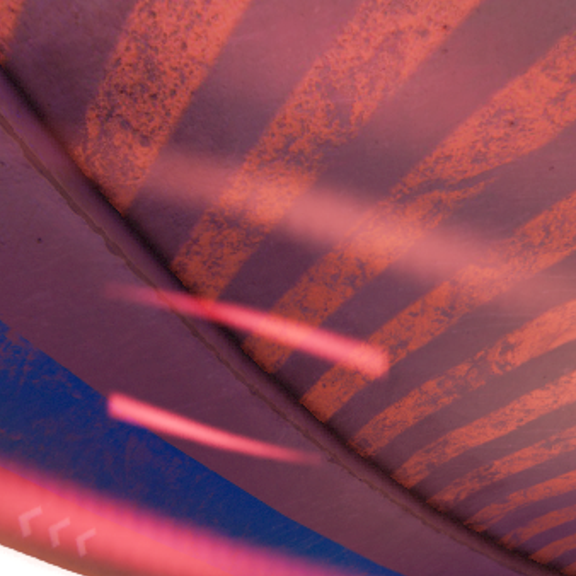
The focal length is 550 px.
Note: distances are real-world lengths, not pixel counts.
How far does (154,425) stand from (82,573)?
2.52 metres

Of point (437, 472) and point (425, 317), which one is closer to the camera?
point (425, 317)

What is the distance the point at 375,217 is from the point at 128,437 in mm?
4592

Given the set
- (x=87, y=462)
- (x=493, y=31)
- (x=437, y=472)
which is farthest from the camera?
(x=437, y=472)

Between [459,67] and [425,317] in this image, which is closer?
[459,67]

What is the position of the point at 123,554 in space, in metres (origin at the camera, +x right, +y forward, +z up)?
(-2.63, 7.91, -4.27)

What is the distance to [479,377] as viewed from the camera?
9398mm

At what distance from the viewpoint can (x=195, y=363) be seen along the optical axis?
24.4ft

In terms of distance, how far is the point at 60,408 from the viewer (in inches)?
272

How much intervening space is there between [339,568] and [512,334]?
21.9ft

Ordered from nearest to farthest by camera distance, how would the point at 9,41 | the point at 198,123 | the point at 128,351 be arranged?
1. the point at 9,41
2. the point at 198,123
3. the point at 128,351

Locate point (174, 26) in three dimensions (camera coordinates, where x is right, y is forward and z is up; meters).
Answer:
(-1.07, 5.40, 2.31)

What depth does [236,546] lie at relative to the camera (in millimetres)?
9735

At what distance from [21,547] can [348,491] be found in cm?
613

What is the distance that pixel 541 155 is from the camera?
652cm

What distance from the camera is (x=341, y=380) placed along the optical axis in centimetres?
920

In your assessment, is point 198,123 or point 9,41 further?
point 198,123

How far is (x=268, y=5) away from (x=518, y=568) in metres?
14.7

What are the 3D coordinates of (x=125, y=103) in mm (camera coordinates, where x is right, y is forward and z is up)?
(-1663, 5759, 1803)

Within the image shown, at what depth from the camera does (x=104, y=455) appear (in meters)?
7.61

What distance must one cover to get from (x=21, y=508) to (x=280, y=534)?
545 cm

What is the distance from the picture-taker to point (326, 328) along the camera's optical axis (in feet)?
27.3

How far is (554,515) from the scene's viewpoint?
13.4 metres
